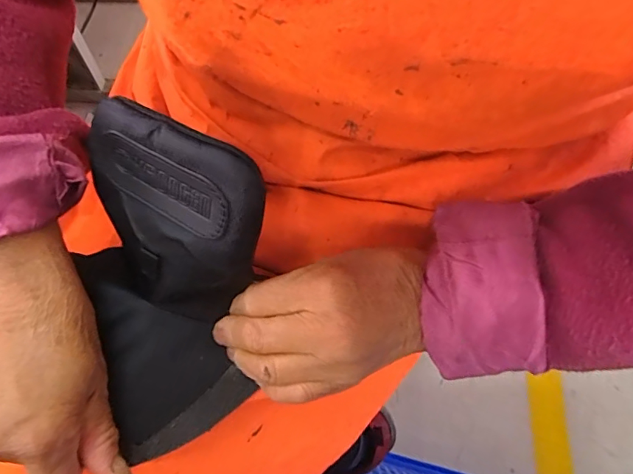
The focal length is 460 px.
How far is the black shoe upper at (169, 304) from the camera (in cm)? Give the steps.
Opposite edges: (153, 110), (137, 466)
Physical size ≈ 18.3 cm
Size in pixels = √((153 − 137)² + (466 − 110)²) = 356 px
Depth = focal length × physical size ÷ size in pixels = 460 × 18.3 ÷ 356 = 23.6 cm
